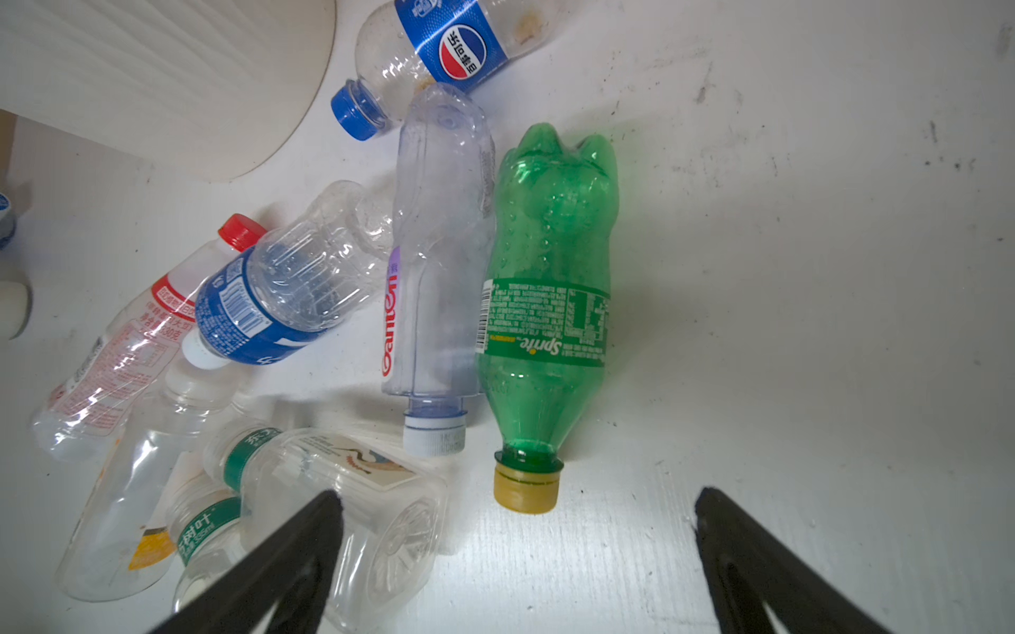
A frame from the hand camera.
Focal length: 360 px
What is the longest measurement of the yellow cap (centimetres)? approximately 2.8 cm
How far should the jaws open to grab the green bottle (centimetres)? approximately 5.4 cm
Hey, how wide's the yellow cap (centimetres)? approximately 1.7 cm
